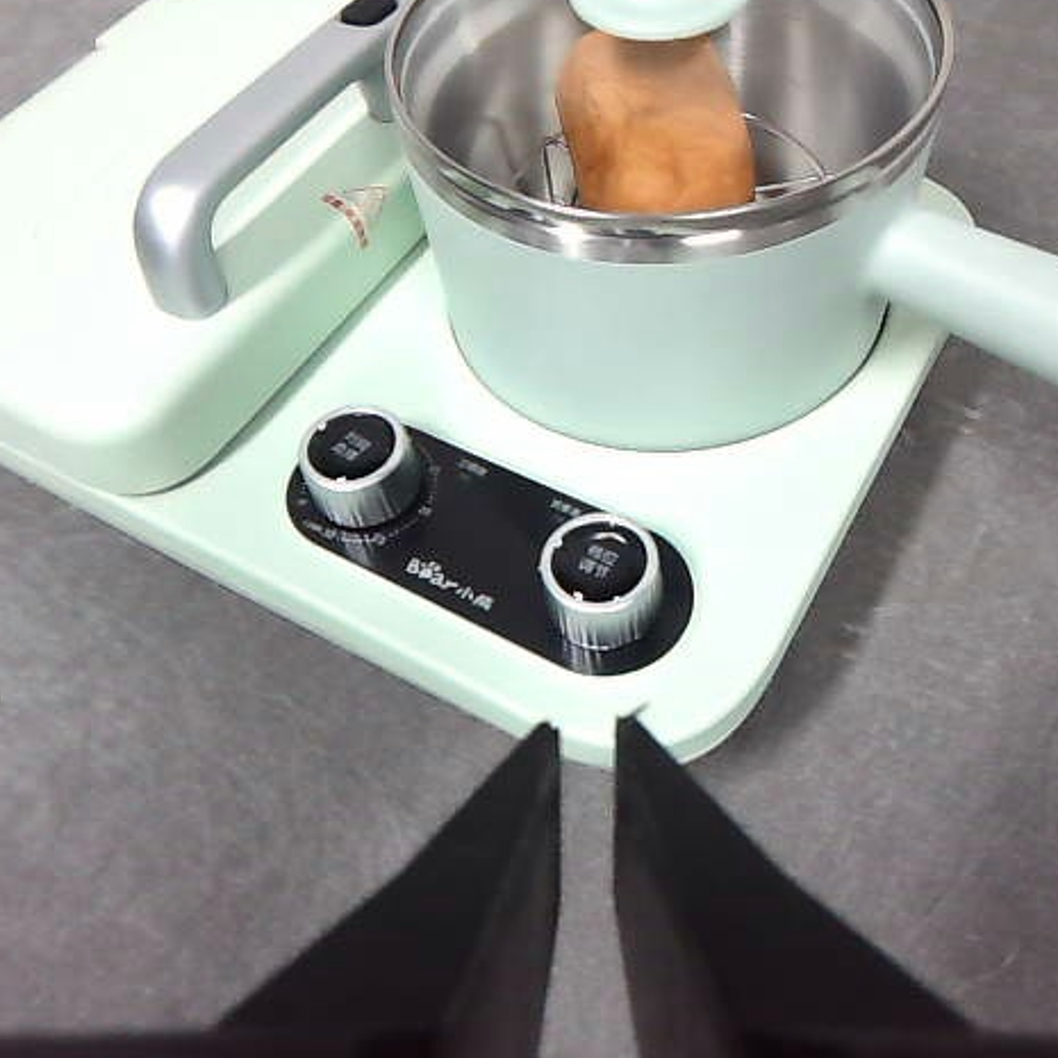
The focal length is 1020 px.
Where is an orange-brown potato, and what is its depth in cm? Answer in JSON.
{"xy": [658, 137], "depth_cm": 28.8}
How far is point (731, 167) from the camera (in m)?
0.289
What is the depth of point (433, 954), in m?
0.074
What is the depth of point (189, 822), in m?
0.323
